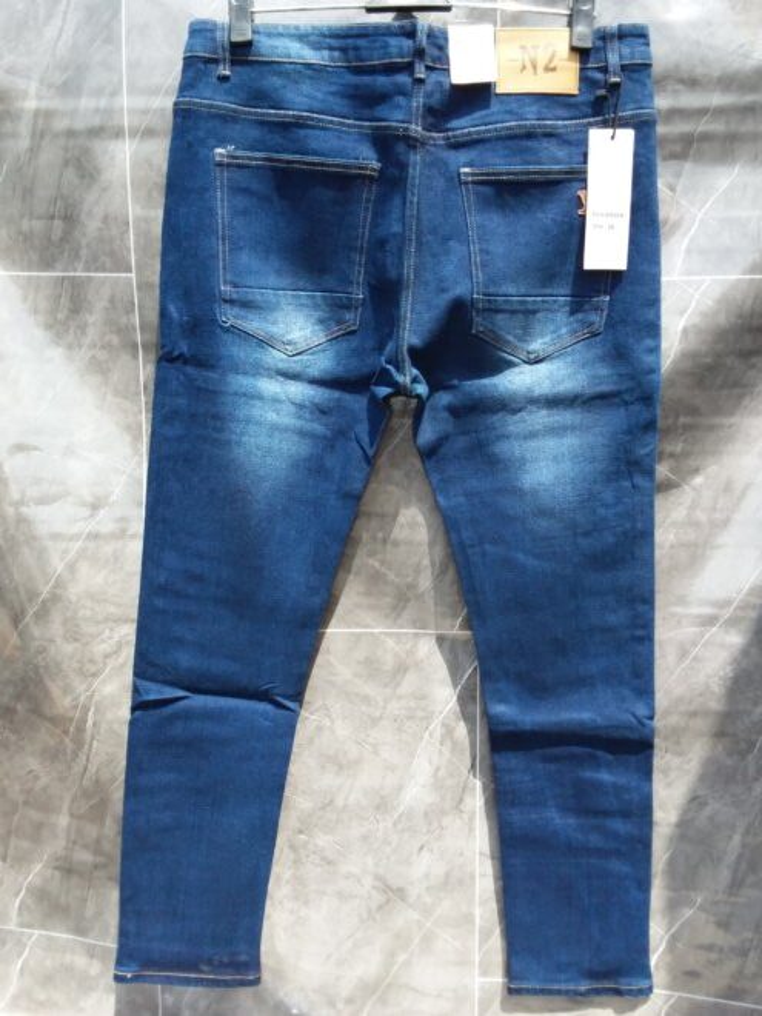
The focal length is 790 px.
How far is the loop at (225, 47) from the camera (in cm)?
76.0
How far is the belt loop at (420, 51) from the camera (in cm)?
75.5
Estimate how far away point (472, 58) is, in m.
0.75
